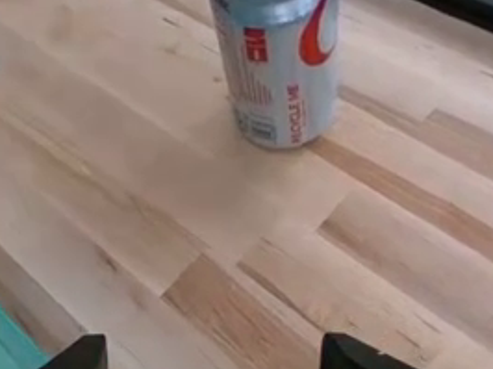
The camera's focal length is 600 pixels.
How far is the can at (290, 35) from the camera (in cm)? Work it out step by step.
Actual span ≈ 6.2 cm
Edge pixels: (217, 35), (336, 35)
Span in the image = 336 - 217 = 119 px
Distance from the camera = focal length * actual span / span in the image = 600 * 6.2 / 119 = 31.3 cm
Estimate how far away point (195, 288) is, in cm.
36.3
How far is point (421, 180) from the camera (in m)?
0.361
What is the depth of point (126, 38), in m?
0.467
